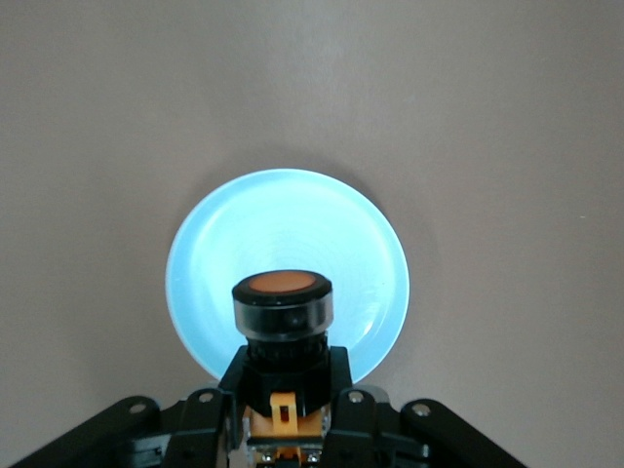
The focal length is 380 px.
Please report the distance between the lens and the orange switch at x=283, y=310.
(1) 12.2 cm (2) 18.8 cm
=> (1) 12.2 cm
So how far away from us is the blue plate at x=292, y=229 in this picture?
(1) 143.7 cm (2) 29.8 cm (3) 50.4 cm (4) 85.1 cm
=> (2) 29.8 cm
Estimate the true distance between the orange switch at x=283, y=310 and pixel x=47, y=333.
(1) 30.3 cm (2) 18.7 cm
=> (1) 30.3 cm
